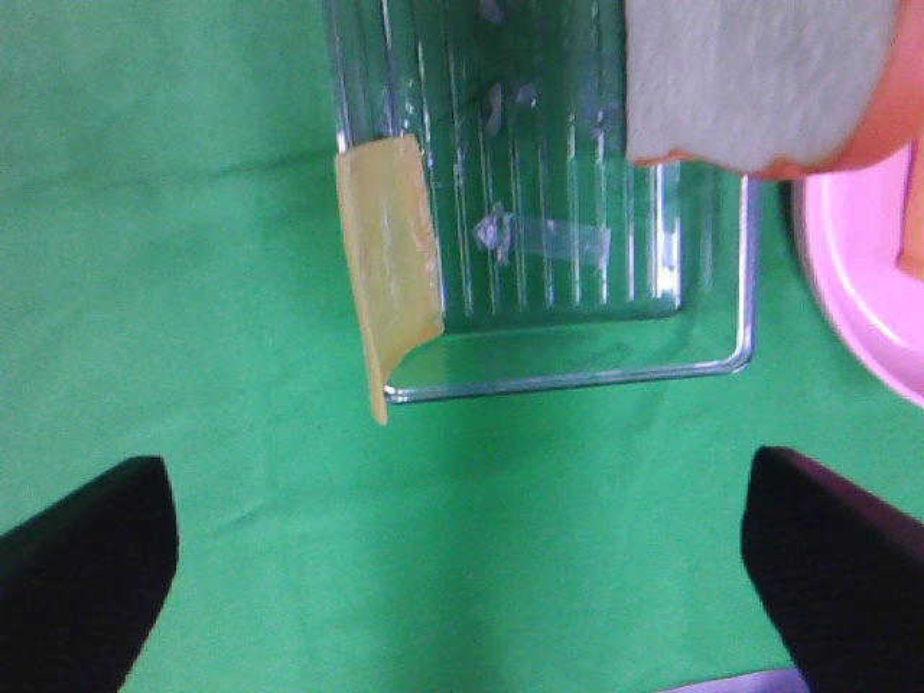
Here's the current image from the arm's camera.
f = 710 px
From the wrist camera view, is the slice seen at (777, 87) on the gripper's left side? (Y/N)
N

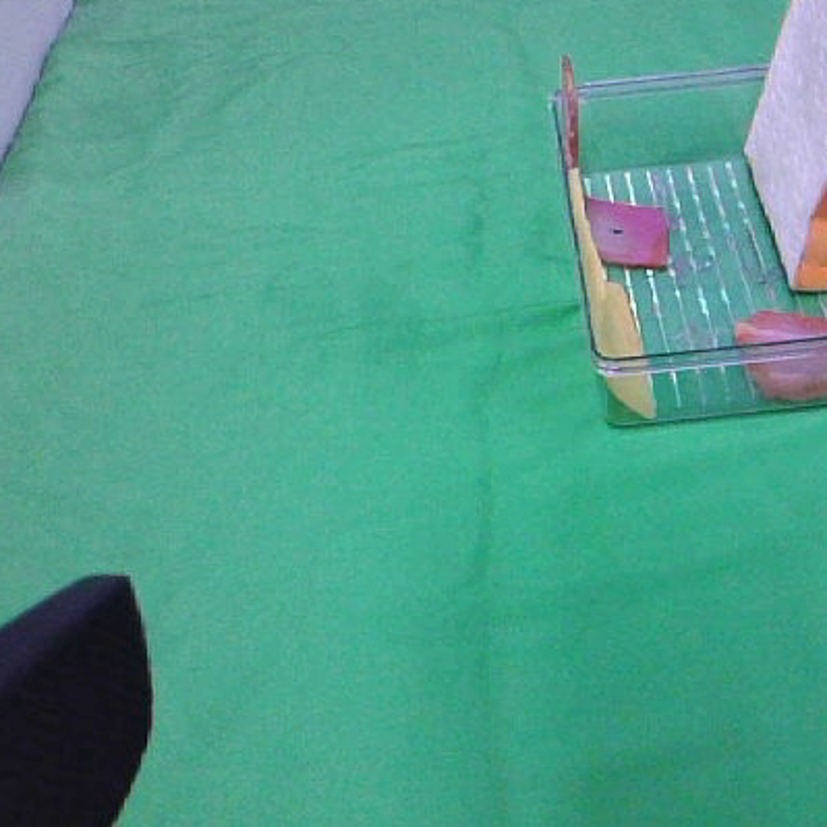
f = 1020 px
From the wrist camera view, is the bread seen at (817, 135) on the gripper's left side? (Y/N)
N

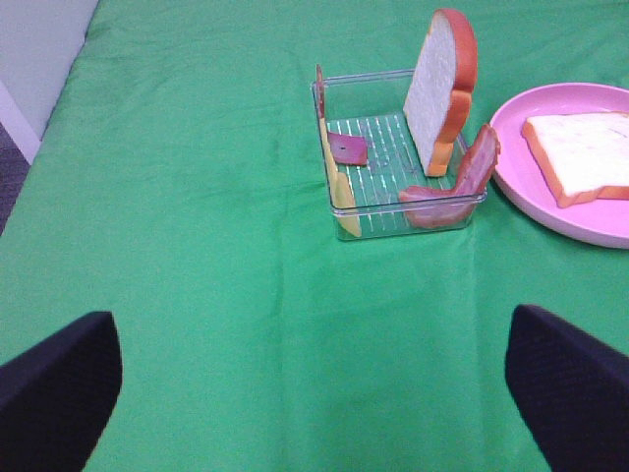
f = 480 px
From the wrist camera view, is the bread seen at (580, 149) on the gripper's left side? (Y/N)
N

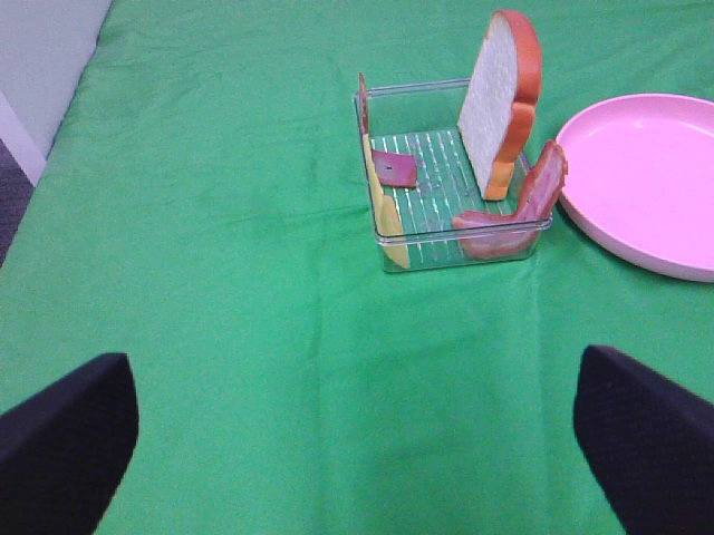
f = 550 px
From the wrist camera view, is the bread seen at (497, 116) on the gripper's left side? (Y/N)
N

